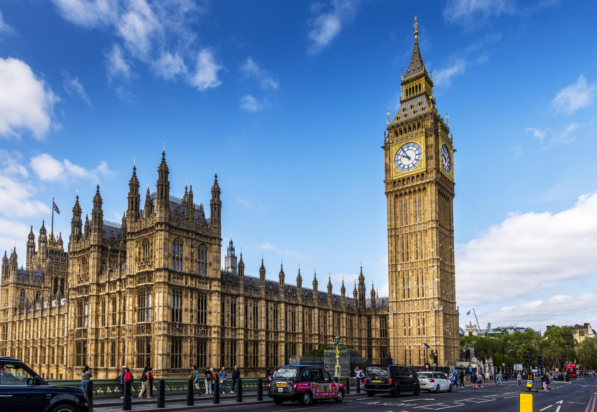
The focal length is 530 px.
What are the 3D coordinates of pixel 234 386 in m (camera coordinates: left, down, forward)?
(4.22, 11.89, 35.22)

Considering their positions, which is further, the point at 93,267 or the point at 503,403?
the point at 93,267

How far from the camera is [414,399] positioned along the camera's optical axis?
3206cm

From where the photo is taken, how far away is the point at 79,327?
59.0 meters

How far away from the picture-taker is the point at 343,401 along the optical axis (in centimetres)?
2928

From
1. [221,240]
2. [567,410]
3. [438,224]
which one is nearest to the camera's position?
[567,410]

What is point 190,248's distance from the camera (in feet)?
173

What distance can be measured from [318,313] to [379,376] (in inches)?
1645

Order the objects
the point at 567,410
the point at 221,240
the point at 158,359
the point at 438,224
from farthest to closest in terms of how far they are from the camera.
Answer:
the point at 438,224, the point at 221,240, the point at 158,359, the point at 567,410

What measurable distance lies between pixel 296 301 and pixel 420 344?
20107mm

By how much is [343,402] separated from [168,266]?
1033 inches

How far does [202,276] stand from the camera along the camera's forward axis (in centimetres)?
5353

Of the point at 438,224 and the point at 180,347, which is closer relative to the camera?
the point at 180,347

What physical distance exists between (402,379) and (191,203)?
28.2m

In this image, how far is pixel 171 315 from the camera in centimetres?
4956

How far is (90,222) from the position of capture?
62312 millimetres

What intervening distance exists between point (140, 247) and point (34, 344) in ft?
131

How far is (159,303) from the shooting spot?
48.6 m

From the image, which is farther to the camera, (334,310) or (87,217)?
(334,310)

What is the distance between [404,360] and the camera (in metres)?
78.4

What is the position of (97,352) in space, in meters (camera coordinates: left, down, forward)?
(21.09, 15.36, 56.00)

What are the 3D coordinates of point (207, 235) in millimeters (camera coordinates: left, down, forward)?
(9374, 3012, 54688)

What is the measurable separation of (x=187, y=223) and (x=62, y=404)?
39546 mm
